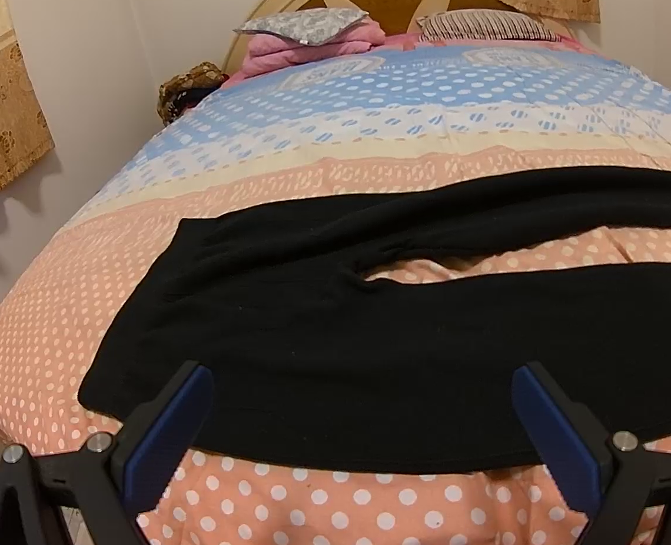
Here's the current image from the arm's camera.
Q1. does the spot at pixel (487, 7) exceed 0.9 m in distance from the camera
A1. yep

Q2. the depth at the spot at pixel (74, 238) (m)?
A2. about 0.519 m

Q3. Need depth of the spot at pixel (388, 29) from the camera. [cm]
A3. about 146.7 cm

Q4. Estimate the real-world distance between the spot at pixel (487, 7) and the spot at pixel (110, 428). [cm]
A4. about 198.8 cm

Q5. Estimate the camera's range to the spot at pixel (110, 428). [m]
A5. about 0.232 m

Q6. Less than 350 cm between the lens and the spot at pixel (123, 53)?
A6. yep

